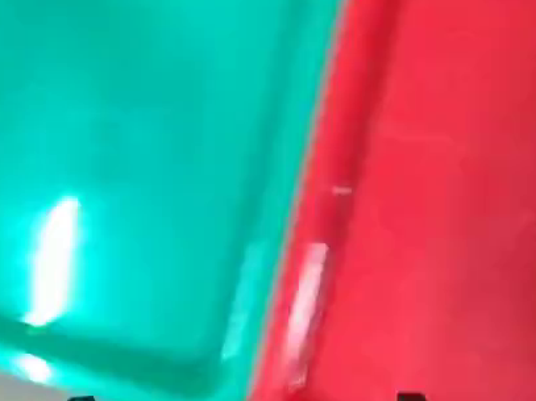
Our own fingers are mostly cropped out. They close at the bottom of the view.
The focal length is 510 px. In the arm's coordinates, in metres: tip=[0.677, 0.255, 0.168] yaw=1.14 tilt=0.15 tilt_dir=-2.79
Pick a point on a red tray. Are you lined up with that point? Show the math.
Red tray: at (507, 134)
Going straight down, the gripper lands at: (290, 313)
Error right in the picture ≈ 0.127 m
Error up in the picture ≈ 0.102 m
Picture right, in the arm's axes = (cos(yaw), sin(yaw)) = (cos(1.14), sin(1.14)) = (0.418, 0.909)
Picture up, in the arm's axes = (-sin(yaw), cos(yaw)) = (-0.909, 0.418)
Move = error right · picture right + error up · picture up = 0.127 · (0.418, 0.909) + 0.102 · (-0.909, 0.418) = (-0.040, 0.158) m
Goal = tip + move = (0.677, 0.255) + (-0.040, 0.158) = (0.637, 0.413) m
Distance to move = √((-0.040)² + 0.158²) = 0.163 m
Lined up (within 0.02 m)? 0.163 ≥ 0.02, so no
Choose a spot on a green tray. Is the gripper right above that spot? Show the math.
Green tray: at (98, 108)
Going straight down, the gripper lands at: (290, 313)
Error right in the picture ≈ -0.125 m
Error up in the picture ≈ 0.125 m
Picture right, in the arm's axes = (cos(yaw), sin(yaw)) = (cos(1.14), sin(1.14)) = (0.418, 0.909)
Picture up, in the arm's axes = (-sin(yaw), cos(yaw)) = (-0.909, 0.418)
Move = error right · picture right + error up · picture up = -0.125 · (0.418, 0.909) + 0.125 · (-0.909, 0.418) = (-0.166, -0.061) m
Goal = tip + move = (0.677, 0.255) + (-0.166, -0.061) = (0.511, 0.194) m
Distance to move = √((-0.166)² + (-0.061)²) = 0.177 m
Lined up (within 0.02 m)? 0.177 ≥ 0.02, so no
